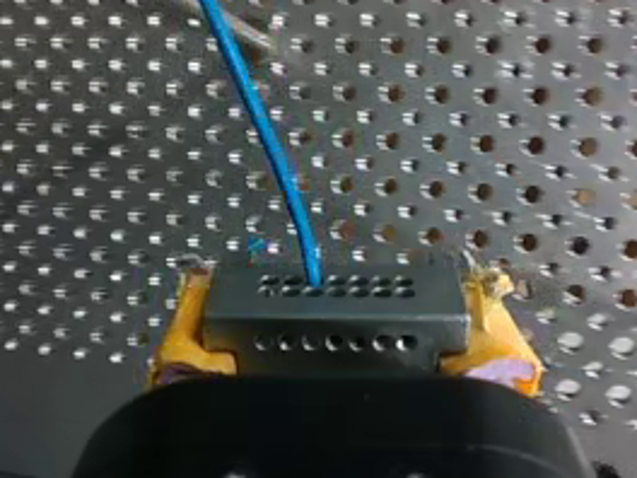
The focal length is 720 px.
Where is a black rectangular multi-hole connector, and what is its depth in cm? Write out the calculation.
Location: (380, 319)
Edges: (205, 320), (466, 315)
Size in pixels = sqrt((466 - 205)^2 + (320 - 315)^2) = 261 px
Real size ≈ 4.2 cm
Depth = focal length * real size / size in pixels = 720 * 4.2 / 261 = 11.6 cm
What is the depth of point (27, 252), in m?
0.39
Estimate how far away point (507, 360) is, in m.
0.12
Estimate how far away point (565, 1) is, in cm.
30.3
